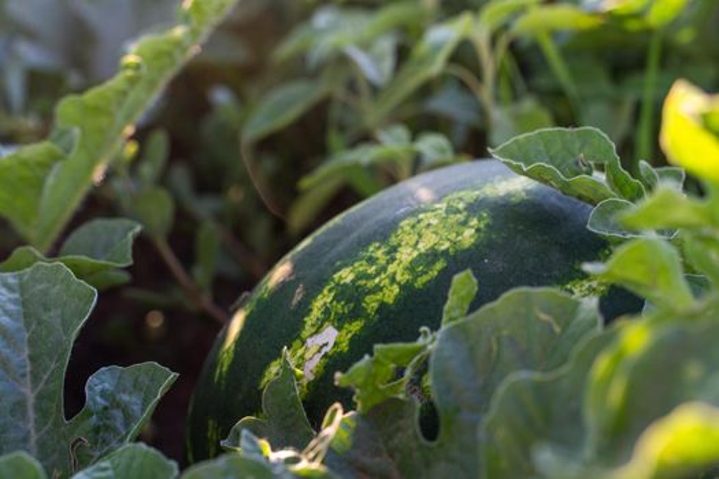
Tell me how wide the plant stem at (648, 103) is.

0.8 cm

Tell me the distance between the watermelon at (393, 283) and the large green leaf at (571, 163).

10.8 cm

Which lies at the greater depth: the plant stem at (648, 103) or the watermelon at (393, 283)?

the plant stem

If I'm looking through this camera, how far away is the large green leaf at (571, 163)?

79.6 cm

